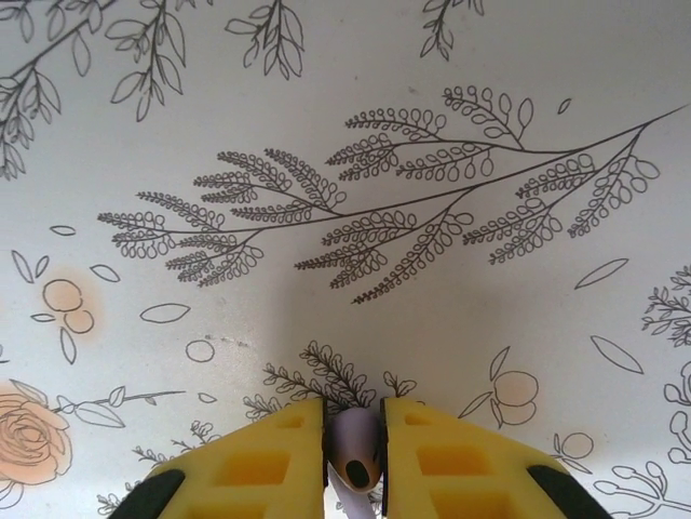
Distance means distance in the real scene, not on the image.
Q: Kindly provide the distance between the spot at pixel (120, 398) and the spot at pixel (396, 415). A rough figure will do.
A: It's about 6 cm.
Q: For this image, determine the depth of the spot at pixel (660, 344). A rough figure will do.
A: Roughly 9 cm from the viewpoint.
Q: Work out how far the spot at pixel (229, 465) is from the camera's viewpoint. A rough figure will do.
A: 7 cm, roughly.
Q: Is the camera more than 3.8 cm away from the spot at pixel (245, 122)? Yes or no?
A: yes
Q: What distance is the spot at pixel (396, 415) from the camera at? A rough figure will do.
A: Estimated at 8 cm.
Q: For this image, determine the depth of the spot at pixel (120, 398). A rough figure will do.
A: 10 cm or so.
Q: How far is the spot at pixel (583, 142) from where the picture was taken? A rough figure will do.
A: Roughly 8 cm from the viewpoint.
